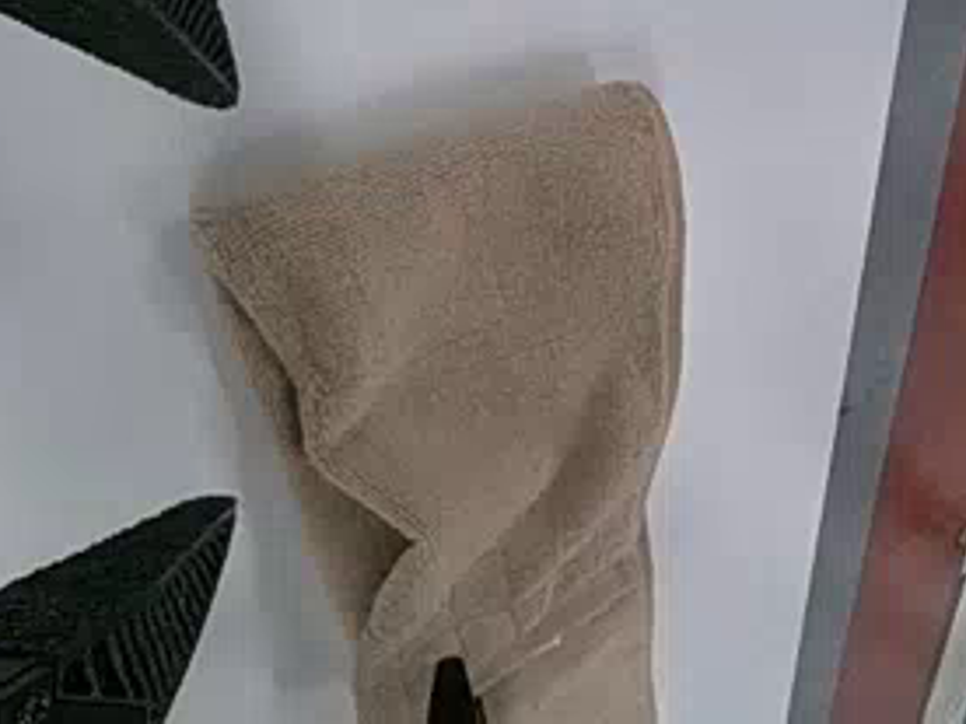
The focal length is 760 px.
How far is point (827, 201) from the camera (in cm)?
42.4
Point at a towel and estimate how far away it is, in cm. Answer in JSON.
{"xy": [449, 281], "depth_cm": 27.7}
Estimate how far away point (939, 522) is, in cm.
286.7
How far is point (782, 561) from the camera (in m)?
0.553
